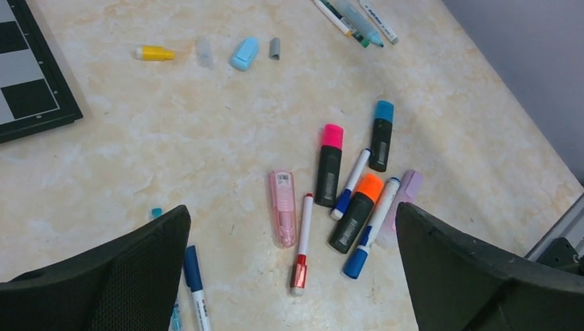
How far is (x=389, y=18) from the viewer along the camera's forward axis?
59.7 cm

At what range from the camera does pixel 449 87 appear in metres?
0.580

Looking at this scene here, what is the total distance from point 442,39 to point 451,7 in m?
0.148

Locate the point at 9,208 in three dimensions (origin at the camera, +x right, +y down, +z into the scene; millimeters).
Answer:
(-244, 37, 298)

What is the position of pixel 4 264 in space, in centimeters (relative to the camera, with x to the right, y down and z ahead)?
(-23.5, 8.1, 28.2)

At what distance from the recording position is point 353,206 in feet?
1.329

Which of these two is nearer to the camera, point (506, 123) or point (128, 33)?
point (128, 33)

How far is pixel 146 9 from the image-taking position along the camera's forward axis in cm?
42.9

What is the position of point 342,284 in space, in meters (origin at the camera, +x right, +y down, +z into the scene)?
(0.055, 0.129, 0.378)

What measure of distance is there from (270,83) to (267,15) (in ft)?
0.386

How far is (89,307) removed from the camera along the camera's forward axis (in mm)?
75

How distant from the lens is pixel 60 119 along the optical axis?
32.3 centimetres

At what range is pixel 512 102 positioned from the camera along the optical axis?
63.0 cm

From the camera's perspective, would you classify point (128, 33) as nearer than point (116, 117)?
No

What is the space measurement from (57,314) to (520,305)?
0.089 m

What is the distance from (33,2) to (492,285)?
1.617ft

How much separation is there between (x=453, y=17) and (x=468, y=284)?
2.371 ft

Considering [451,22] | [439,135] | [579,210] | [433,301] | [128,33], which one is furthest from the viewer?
[451,22]

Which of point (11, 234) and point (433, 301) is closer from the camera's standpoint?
point (433, 301)

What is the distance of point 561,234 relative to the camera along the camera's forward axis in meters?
0.534

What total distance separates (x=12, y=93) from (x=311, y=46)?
357 millimetres

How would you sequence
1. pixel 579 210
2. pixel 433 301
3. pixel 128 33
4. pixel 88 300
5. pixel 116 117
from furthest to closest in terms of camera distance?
1. pixel 579 210
2. pixel 128 33
3. pixel 116 117
4. pixel 433 301
5. pixel 88 300

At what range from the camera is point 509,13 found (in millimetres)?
651
